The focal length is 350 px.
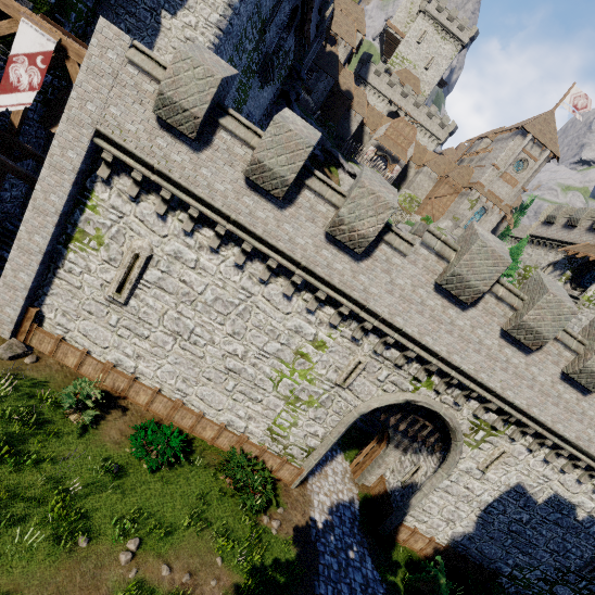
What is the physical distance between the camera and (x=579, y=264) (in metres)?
31.6

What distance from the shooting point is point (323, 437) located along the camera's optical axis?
1418 cm

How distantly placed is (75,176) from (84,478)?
30.1 ft

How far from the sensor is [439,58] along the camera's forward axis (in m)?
68.3

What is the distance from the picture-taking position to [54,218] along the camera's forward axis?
11.0 m

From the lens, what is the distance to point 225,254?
39.1ft

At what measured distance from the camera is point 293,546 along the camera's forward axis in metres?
12.1

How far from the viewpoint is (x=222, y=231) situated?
11338 mm

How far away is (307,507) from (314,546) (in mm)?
1618

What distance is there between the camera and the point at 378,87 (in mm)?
64669

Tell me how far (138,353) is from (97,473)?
4.28m

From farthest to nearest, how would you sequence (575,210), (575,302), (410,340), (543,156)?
(543,156) > (575,210) > (575,302) > (410,340)

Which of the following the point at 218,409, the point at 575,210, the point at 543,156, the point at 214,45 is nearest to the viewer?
the point at 218,409

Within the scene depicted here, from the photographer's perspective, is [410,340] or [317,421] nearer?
[410,340]

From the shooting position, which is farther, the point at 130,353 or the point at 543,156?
the point at 543,156

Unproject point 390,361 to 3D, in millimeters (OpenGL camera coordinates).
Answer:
(3478, -2430, -13172)

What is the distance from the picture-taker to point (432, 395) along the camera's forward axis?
44.8 ft

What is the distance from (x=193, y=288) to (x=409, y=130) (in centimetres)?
5198

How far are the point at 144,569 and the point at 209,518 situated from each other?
260 centimetres

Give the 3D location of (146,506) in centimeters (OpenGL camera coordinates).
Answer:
(-471, -649, -1032)

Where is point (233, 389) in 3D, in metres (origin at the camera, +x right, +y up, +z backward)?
(-2.54, -3.65, -13.50)

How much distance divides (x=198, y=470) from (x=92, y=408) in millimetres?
4442

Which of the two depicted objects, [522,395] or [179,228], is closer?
[179,228]
